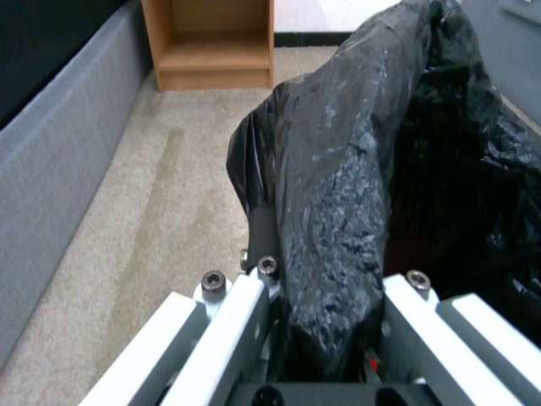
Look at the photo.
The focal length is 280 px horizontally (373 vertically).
Operator: Is pixel (247,187) nearer the camera than pixel (515,61), or is it the reverse?
a: pixel (515,61) b: pixel (247,187)
Robot: b
Operator: Which one is more distant from the lens: pixel (479,106) or pixel (266,209)?
a: pixel (479,106) b: pixel (266,209)
Robot: a
Operator: what is distance between pixel (266,209) and pixel (150,260)
a: 78.8 cm b: 46.5 cm c: 27.4 cm d: 133.6 cm
Robot: b
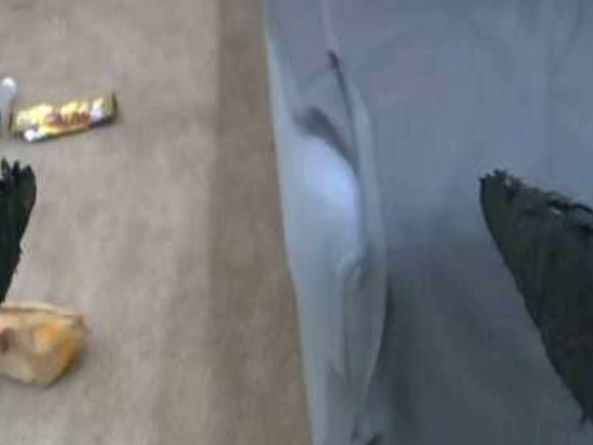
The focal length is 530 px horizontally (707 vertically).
Operator: Is pixel (575,430) nearer the camera than pixel (115,264), or is it the reverse?
a: pixel (115,264) b: pixel (575,430)
Robot: b
Operator: Which one is more distant from the lens: pixel (140,236) or pixel (137,65)?
a: pixel (140,236) b: pixel (137,65)
Robot: b
Operator: what is distance between pixel (140,236) and pixel (425,210)
a: 55.7 cm b: 26.6 cm
Robot: a
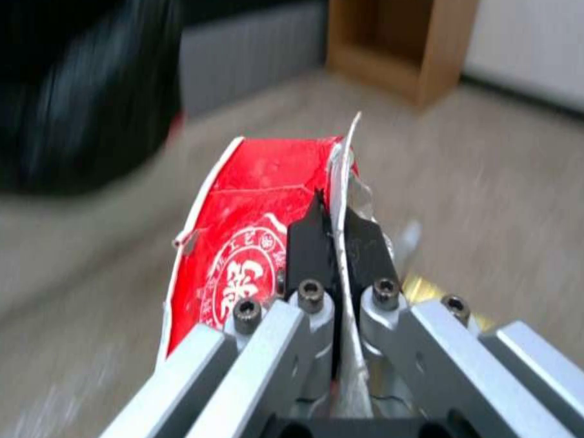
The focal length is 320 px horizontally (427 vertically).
Operator: Is pixel (397,213) nearer the camera than pixel (569,340), or is it the reverse?
a: pixel (397,213) b: pixel (569,340)
Robot: b
Operator: Which one is more distant from the lens: pixel (536,107) or pixel (42,278)?
a: pixel (42,278) b: pixel (536,107)
Robot: b
Operator: what is distance between pixel (569,340) and pixel (42,278)
a: 186.3 cm b: 367.9 cm c: 47.8 cm d: 94.4 cm
Robot: d
